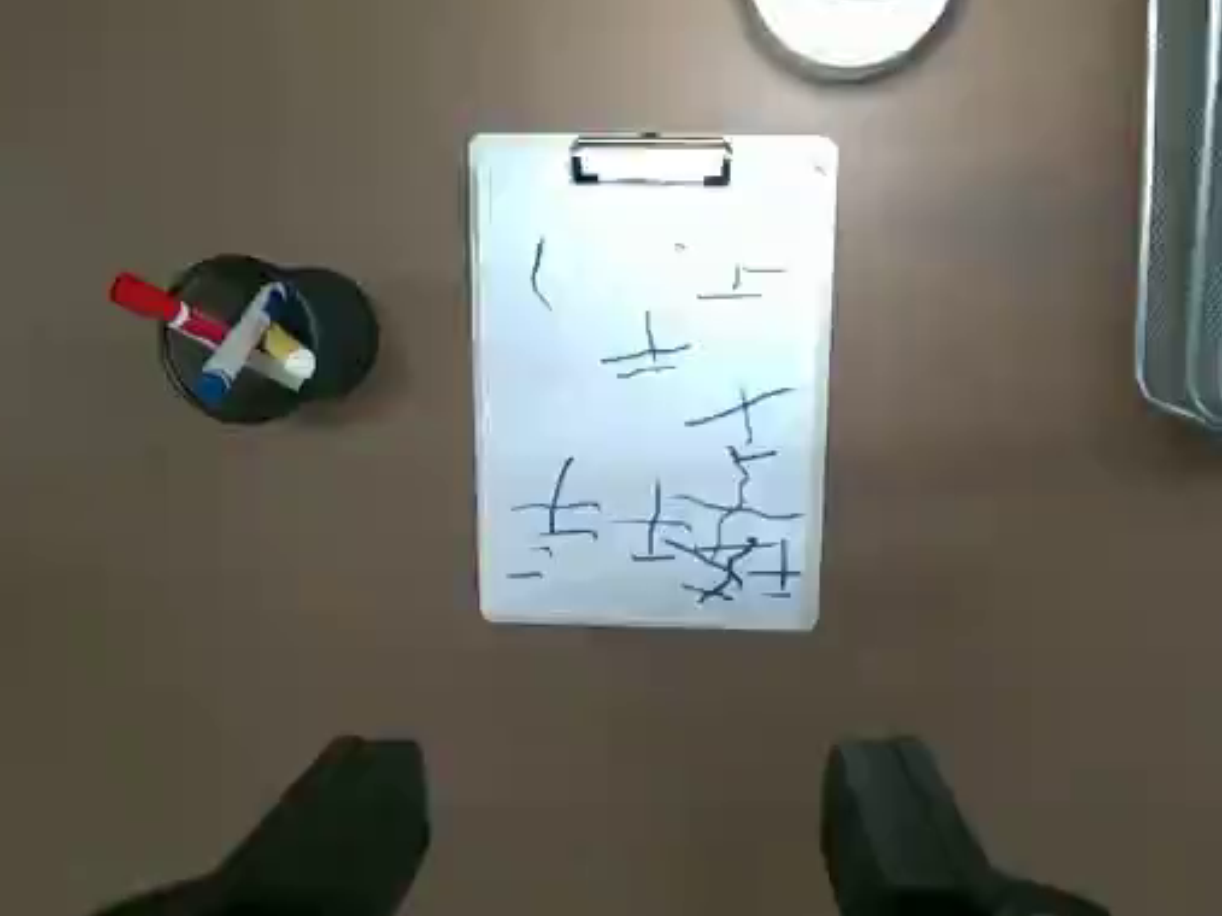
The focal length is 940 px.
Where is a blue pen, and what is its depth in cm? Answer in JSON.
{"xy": [232, 353], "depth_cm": 48.4}
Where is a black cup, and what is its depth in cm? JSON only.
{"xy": [329, 312], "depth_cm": 51.6}
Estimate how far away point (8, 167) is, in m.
0.578
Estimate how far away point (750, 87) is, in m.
0.552
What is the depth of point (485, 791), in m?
0.644
